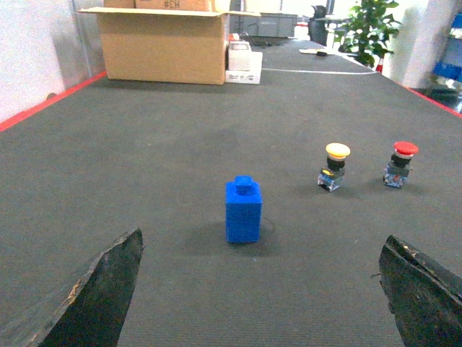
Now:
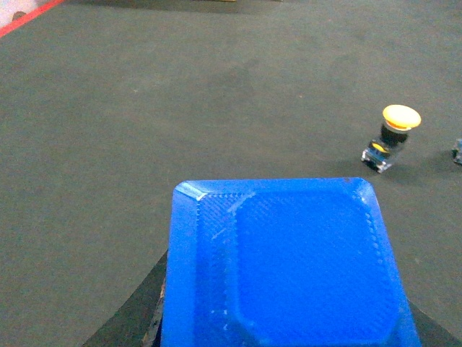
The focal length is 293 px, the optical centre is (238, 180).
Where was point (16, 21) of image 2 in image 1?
[50, 99]
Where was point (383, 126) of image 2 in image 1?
[327, 157]
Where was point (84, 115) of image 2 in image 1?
[110, 160]
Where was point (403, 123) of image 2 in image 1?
[339, 153]
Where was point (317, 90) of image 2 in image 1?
[286, 143]
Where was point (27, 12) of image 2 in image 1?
[58, 93]
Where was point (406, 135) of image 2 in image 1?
[343, 162]
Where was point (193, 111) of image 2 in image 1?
[194, 157]
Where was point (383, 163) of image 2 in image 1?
[332, 184]
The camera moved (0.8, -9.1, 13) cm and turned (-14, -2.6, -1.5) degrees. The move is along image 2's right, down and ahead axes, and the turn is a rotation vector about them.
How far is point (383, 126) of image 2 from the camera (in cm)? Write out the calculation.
Match in image 1: (327, 157)
Lens distortion: small
Without the rotation = (327, 157) rotated by (14, 2.6, 1.5) degrees = (348, 84)
Parallax in y = 84 − 126 = -42 px
Pixels from centre = 84 − 180 = -96 px
Depth = (focal length × move down − pixels from centre × move ahead) / parallax = (293 × (-9.1) − (-96) × 13) / (-42) = (-2666.3 − (-1248)) / (-42) = -1418.3 / (-42) = 33.8 cm
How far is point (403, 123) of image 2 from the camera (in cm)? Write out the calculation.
Match in image 1: (339, 153)
Lens distortion: small
Without the rotation = (339, 153) rotated by (14, 2.6, 1.5) degrees = (362, 80)
Parallax in y = 80 − 123 = -43 px
Pixels from centre = 80 − 180 = -100 px
Depth = (focal length × move down − pixels from centre × move ahead) / parallax = (293 × (-9.1) − (-100) × 13) / (-43) = (-2666.3 − (-1300)) / (-43) = -1366.3 / (-43) = 31.8 cm
